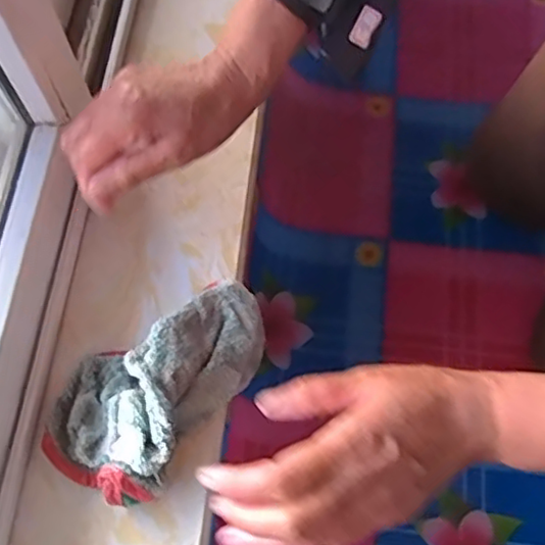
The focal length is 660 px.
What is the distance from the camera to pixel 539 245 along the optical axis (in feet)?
2.794

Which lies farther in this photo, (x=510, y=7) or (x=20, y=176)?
(x=510, y=7)

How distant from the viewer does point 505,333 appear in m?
0.809

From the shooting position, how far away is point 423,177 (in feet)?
2.984

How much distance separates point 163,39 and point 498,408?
0.428 m

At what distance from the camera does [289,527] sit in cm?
34.2

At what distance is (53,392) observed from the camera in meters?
0.459

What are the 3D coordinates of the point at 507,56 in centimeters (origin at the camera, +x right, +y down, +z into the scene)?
(35.7, -32.7, 99.5)

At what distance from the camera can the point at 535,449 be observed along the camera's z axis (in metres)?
0.357

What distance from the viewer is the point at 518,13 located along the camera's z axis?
0.998 m

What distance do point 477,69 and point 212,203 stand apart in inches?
25.57

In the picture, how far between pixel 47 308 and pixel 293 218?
0.442 m

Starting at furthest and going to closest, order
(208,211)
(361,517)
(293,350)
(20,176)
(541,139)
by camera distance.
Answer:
(293,350) → (541,139) → (208,211) → (20,176) → (361,517)

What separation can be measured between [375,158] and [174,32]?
397mm

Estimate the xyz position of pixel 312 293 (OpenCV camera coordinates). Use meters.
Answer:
(0.051, 0.027, 0.839)

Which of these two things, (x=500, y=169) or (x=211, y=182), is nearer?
(x=211, y=182)

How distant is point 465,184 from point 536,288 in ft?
0.570

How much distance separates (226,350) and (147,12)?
0.343 meters

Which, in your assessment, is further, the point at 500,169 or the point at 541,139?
the point at 500,169

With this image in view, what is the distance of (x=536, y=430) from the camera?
0.349 metres

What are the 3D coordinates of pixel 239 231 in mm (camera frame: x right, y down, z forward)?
(-26, -32, 512)

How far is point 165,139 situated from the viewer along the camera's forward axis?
423mm

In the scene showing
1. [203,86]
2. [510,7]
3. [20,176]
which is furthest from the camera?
[510,7]
